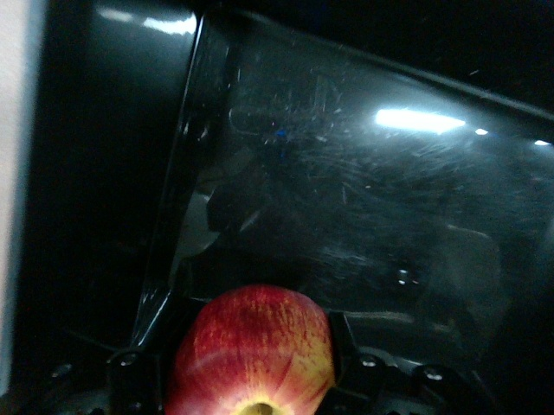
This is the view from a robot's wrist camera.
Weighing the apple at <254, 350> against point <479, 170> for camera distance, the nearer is the apple at <254, 350>.
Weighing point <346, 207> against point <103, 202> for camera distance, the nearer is point <103, 202>.
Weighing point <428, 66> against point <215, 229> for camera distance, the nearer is point <428, 66>.
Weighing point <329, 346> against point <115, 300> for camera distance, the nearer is point <329, 346>.
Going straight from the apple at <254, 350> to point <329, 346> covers 30 mm.
